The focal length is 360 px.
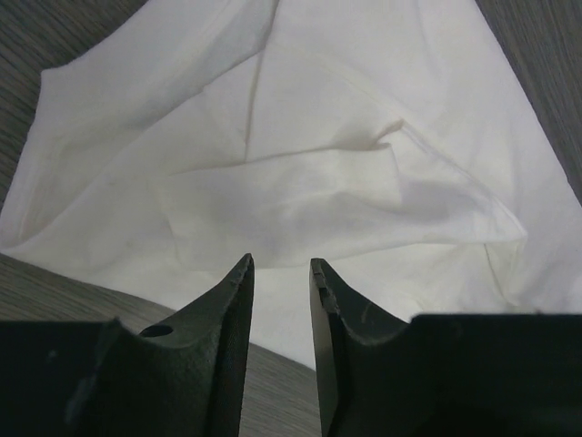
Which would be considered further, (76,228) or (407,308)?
(407,308)

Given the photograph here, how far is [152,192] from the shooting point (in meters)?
0.17

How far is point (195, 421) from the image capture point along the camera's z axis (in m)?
0.06

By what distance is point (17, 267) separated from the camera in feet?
0.51

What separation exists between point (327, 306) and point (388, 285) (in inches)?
7.04

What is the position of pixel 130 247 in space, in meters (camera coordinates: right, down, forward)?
(-0.079, 0.013, 0.174)

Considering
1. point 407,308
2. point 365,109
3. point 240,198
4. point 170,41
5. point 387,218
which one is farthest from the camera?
point 407,308

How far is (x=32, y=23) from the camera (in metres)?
0.14

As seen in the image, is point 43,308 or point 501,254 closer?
point 43,308

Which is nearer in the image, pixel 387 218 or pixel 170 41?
pixel 170 41

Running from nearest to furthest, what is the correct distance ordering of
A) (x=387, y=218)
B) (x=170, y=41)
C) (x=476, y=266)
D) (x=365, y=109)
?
(x=170, y=41), (x=365, y=109), (x=387, y=218), (x=476, y=266)

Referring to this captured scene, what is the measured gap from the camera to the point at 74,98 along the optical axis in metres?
0.15

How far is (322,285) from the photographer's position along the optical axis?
0.11m

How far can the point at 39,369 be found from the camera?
3.1 centimetres

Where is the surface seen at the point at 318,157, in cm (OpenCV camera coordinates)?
(1.6, -3.7, 20.7)

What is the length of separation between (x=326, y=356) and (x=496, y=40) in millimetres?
264

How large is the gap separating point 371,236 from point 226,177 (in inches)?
4.06

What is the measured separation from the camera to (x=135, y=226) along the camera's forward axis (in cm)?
17.3

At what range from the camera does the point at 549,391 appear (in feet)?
0.10

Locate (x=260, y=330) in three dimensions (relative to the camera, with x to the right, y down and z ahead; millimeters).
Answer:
(-19, 68, 220)

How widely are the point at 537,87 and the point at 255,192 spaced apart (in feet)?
0.81

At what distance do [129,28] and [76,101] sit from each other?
1.51 inches

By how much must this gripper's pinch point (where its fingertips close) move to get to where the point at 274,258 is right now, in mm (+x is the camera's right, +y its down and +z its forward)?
(-7, 4, 62)

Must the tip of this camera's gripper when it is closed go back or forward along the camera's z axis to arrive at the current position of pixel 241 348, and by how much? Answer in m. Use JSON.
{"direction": "back", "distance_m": 0.046}

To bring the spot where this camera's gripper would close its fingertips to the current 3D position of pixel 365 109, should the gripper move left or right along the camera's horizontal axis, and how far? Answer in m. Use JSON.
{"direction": "right", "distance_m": 0.047}

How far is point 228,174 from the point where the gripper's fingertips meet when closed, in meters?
0.06

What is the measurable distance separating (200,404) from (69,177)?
13.5cm
